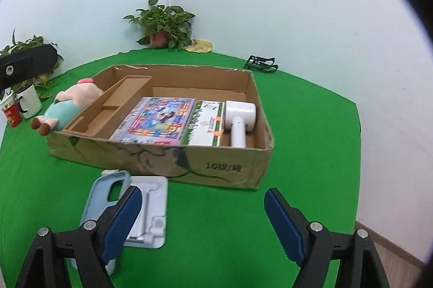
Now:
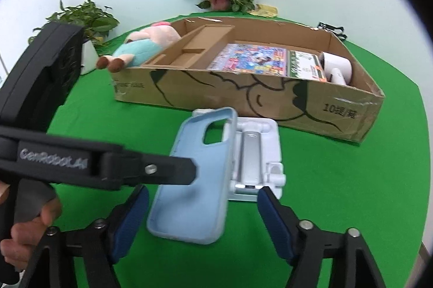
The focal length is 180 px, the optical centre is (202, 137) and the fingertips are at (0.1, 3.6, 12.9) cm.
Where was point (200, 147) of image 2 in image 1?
[105, 204]
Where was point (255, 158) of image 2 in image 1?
[140, 215]
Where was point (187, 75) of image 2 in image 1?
[92, 143]
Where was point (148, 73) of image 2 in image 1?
[68, 138]
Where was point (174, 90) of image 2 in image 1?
[87, 152]
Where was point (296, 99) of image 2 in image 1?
[178, 161]
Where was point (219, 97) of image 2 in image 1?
[119, 160]
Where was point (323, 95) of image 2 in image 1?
[201, 157]
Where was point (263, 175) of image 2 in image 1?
[146, 228]
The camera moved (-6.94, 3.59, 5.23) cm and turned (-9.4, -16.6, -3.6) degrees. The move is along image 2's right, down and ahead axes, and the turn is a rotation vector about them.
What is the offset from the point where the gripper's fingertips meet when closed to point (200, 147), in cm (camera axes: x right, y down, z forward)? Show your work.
Match in image 1: (105, 204)
Lens distortion: too large to triangulate
Estimated depth: about 19.4 cm
Right of the camera = (x - centre x) * depth / focal length = (200 - 202) * 19.4 / 180 = -0.2 cm
Down from the camera = (y - centre y) * depth / focal length = (147 - 137) * 19.4 / 180 = 1.1 cm
From the fingertips = (right, down, depth) - fingertips = (-0.2, 1.1, 19.4) - (0.1, 3.6, 12.9) = (-0.3, -2.5, 6.5) cm
Between the fingers? no
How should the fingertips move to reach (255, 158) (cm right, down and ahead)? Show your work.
Match in image 1: (140, 215)
Lens distortion: too large to triangulate
Estimated depth: about 16.7 cm
Right of the camera: about 5.1 cm
Down from the camera: about 2.1 cm
From the fingertips = (right, down, depth) - fingertips = (5.1, 2.1, 16.7) - (0.1, 3.6, 12.9) = (5.0, -1.5, 3.8) cm
Between the fingers? no
